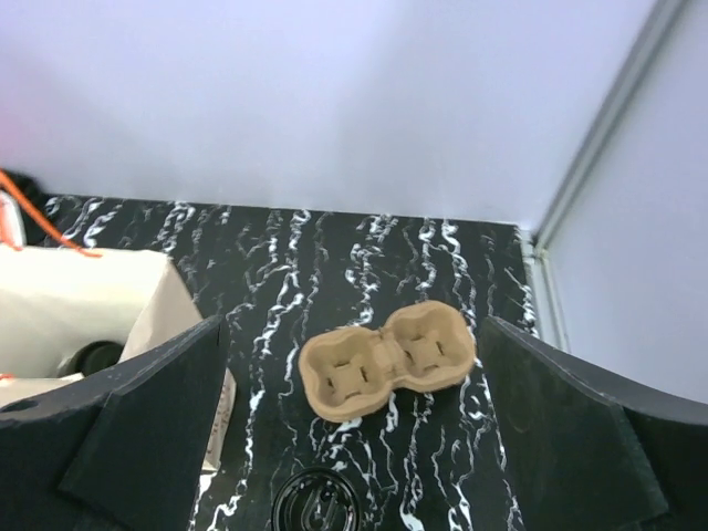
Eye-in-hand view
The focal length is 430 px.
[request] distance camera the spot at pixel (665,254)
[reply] That's 449 mm.
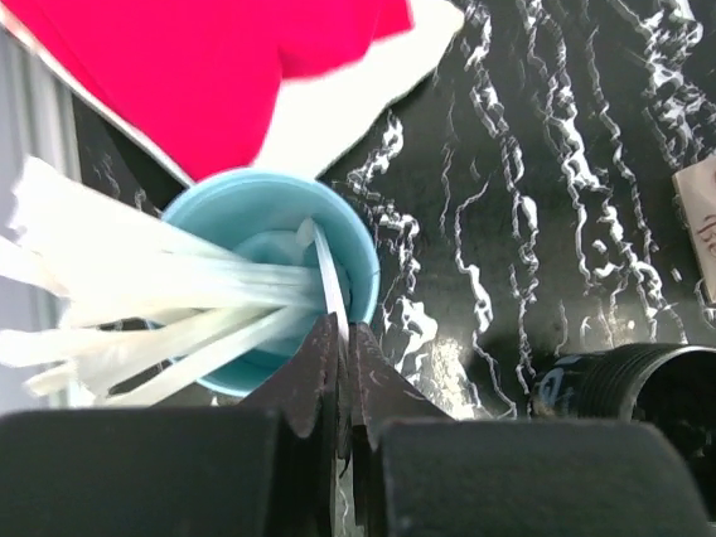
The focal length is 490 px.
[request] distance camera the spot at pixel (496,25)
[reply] That's 416 mm.
